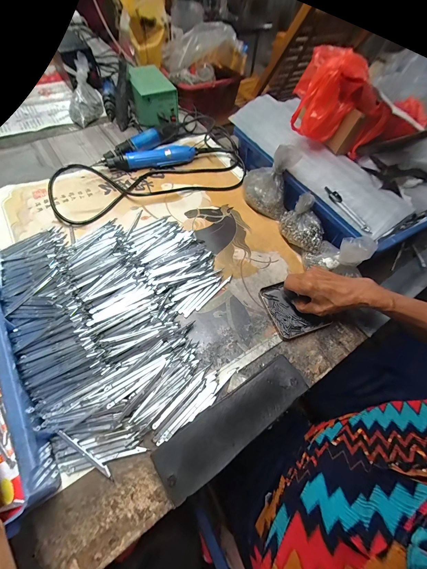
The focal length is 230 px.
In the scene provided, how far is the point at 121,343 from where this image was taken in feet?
1.060

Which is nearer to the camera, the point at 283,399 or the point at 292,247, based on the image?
the point at 283,399

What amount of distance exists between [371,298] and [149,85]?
725 millimetres

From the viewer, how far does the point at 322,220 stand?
0.432 m

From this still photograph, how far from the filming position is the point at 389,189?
41.5 centimetres

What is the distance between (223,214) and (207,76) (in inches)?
31.17

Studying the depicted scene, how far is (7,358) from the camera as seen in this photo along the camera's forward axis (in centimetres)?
26.3

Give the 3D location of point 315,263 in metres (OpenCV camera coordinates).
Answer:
(0.185, -0.038, 0.421)

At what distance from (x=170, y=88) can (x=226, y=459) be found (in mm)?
797

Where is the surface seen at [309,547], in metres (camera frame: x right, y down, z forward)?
(0.069, 0.191, 0.169)

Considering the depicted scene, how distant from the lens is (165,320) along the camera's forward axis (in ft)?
1.144

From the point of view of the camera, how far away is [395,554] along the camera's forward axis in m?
0.149

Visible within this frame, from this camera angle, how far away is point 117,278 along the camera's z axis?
36.9 cm

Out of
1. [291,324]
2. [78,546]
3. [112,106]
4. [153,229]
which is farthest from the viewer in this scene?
[112,106]

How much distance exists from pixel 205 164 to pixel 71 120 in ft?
1.476

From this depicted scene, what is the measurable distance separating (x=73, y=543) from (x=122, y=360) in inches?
7.17

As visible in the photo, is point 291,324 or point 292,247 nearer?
point 291,324

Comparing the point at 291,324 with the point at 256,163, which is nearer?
the point at 291,324

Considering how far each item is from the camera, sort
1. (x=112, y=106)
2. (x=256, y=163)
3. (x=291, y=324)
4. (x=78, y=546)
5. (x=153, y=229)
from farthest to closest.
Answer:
1. (x=112, y=106)
2. (x=256, y=163)
3. (x=153, y=229)
4. (x=291, y=324)
5. (x=78, y=546)

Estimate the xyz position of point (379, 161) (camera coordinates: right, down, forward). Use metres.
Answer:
(0.287, -0.214, 0.404)

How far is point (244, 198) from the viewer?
0.524m

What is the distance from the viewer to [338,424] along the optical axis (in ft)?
1.110

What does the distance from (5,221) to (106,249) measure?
0.248 metres
